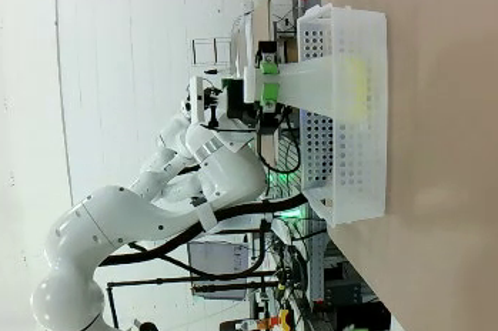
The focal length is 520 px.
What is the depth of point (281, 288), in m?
2.265
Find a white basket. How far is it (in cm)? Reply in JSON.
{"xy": [343, 127], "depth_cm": 64.1}
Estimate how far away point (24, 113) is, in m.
3.998
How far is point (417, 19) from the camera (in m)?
0.516
